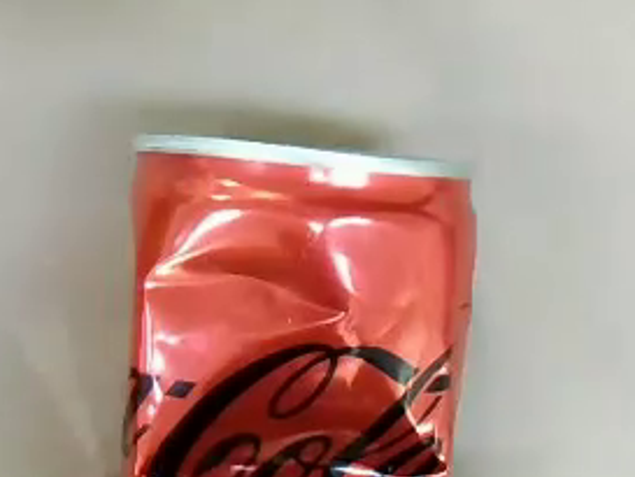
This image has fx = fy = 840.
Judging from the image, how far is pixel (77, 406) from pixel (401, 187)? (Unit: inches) 3 inches.
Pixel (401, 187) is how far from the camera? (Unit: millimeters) 110 millimeters.
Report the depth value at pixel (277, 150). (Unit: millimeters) 107 millimeters.
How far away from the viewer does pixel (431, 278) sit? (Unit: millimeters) 111 millimeters.
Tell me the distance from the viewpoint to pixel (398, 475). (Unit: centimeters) 11 centimeters.
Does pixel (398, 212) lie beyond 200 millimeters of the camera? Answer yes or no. No.
